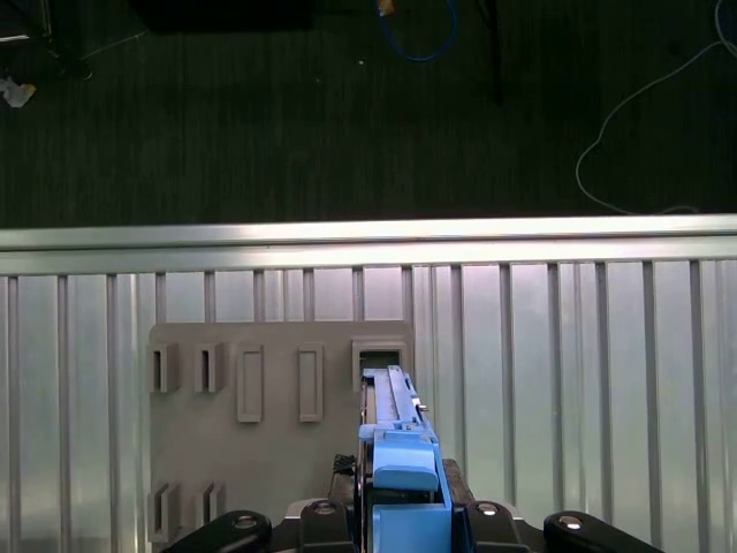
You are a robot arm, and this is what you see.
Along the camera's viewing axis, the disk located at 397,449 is 12.5 cm out.
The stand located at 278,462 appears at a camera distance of 35.6 cm.
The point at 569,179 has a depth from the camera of 119.7 cm.
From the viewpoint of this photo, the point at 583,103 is 121.1 cm away.
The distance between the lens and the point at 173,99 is 116.9 cm.
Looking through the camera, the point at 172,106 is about 116.9 cm away.
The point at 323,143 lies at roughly 117.6 cm from the camera.
